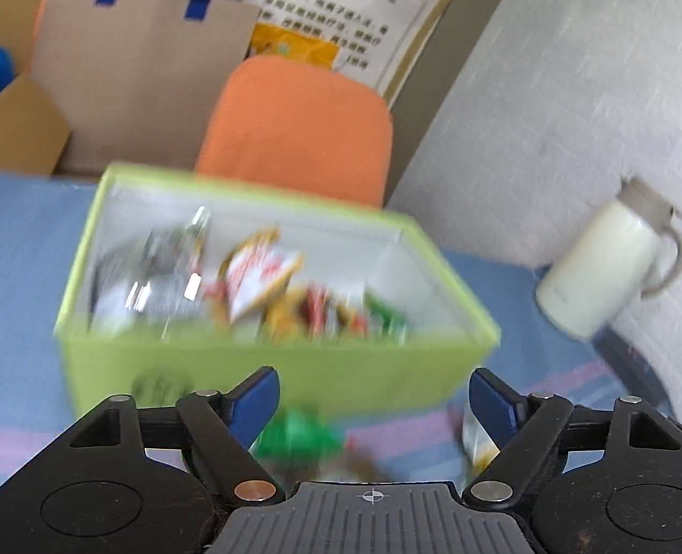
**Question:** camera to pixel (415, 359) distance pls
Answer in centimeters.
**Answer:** 25.2 centimeters

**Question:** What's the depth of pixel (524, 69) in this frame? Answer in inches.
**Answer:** 31.5 inches

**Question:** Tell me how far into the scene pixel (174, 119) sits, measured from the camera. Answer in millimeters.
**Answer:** 683 millimeters

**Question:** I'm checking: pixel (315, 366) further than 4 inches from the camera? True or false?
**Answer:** true

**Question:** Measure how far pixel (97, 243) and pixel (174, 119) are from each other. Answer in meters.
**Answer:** 0.559 meters

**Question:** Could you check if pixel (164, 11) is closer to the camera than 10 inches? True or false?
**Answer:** false

